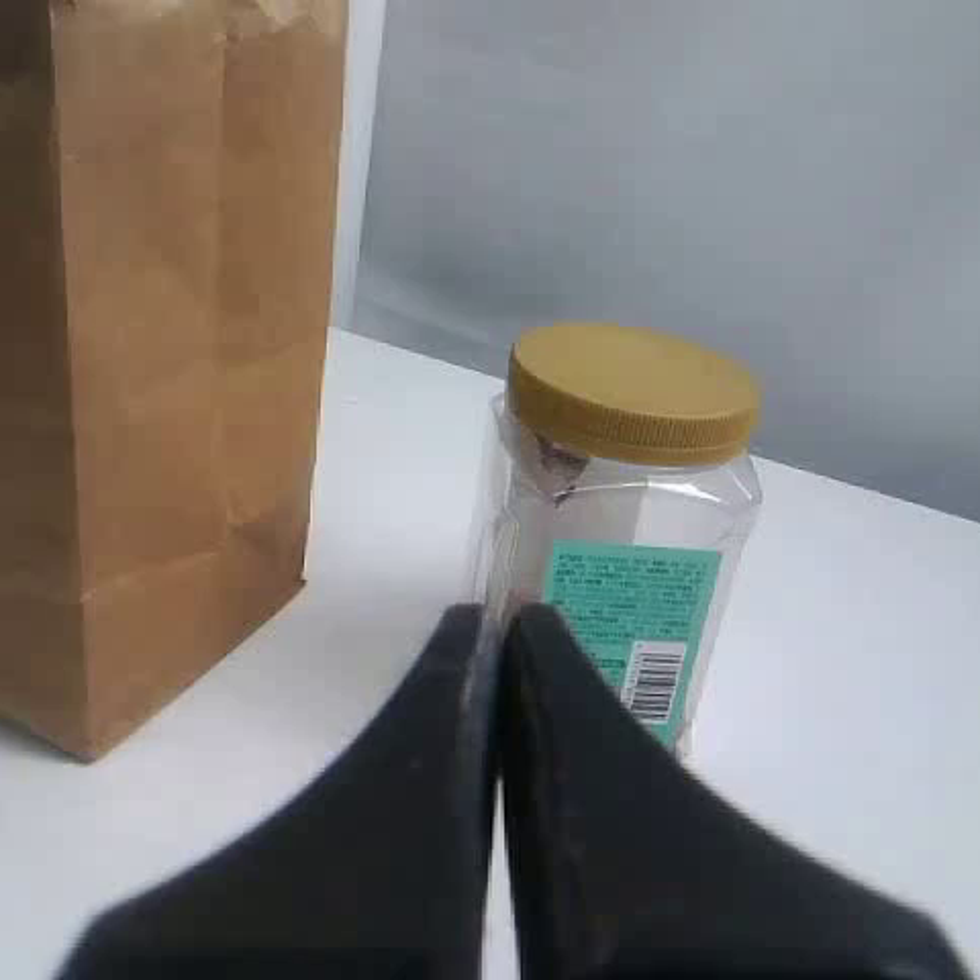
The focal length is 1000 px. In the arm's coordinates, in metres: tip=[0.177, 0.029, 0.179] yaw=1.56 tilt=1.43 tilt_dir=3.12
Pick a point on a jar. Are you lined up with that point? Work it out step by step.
Jar: at (621, 535)
Where the gripper would land if it went straight down: below the picture
Gap right in the picture ≈ 0.060 m
Gap up in the picture ≈ 0.201 m
Picture right, in the arm's axes = (cos(yaw), sin(yaw)) = (cos(1.56), sin(1.56)) = (0.011, 1.000)
Picture up, in the arm's axes = (-sin(yaw), cos(yaw)) = (-1.000, 0.011)
Move = gap right × picture right + gap up × picture up = 0.060 × (0.011, 1.000) + 0.201 × (-1.000, 0.011) = (-0.200, 0.062) m
Target = tip + move = (0.177, 0.029) + (-0.200, 0.062) = (-0.023, 0.091) m
Length of the move = √((-0.200)² + 0.062²) = 0.209 m
Lined up (within 0.02 m)? 0.209 ≥ 0.02, so no
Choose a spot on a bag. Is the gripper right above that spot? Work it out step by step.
Bag: at (82, 348)
Where the gripper would land if it went straight down: below the picture
Gap right in the picture ≈ -0.116 m
Gap up in the picture ≈ 0.194 m
Picture right, in the arm's axes = (cos(yaw), sin(yaw)) = (cos(1.56), sin(1.56)) = (0.011, 1.000)
Picture up, in the arm's axes = (-sin(yaw), cos(yaw)) = (-1.000, 0.011)
Move = gap right × picture right + gap up × picture up = -0.116 × (0.011, 1.000) + 0.194 × (-1.000, 0.011) = (-0.195, -0.114) m
Target = tip + move = (0.177, 0.029) + (-0.195, -0.114) = (-0.018, -0.085) m
Length of the move = √((-0.195)² + (-0.114)²) = 0.226 m
Lined up (within 0.02 m)? 0.226 ≥ 0.02, so no
